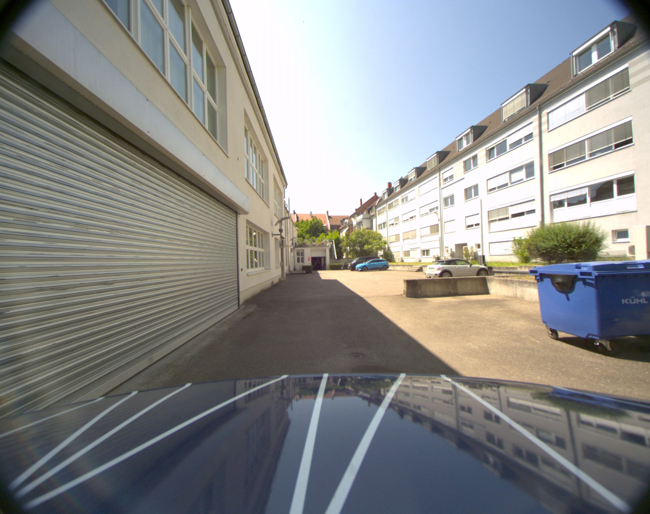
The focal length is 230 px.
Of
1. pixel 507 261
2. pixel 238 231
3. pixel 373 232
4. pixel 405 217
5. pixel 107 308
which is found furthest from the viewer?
pixel 373 232

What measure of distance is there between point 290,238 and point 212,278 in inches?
999

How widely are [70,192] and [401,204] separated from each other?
1598 inches

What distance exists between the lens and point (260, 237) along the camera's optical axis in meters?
12.6

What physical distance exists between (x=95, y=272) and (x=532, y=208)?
25.1m

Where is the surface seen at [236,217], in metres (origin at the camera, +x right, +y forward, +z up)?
(-2.97, 7.54, 1.37)

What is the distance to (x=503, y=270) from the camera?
49.0ft

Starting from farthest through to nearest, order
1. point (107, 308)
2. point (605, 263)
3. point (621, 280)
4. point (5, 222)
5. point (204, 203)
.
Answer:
point (605, 263) > point (204, 203) > point (621, 280) > point (107, 308) > point (5, 222)

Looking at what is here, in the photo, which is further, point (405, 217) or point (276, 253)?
point (405, 217)

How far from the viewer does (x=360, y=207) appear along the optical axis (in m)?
63.2

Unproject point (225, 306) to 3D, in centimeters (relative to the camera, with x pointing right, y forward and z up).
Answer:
(-284, 645, -133)

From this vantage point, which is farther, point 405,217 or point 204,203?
point 405,217

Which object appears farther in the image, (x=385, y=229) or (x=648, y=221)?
(x=385, y=229)

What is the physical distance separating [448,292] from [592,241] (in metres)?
9.97

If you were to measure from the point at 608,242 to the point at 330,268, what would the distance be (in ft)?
89.8

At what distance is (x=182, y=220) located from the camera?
4.46m

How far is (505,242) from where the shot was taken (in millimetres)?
20612

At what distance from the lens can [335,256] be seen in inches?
1896

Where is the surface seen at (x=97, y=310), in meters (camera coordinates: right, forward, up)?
(-2.68, 2.67, -0.60)

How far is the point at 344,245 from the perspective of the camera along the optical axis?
4358cm

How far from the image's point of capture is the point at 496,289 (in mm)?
8037

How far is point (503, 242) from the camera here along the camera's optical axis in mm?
20857

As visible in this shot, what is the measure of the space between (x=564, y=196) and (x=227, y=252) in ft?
73.0
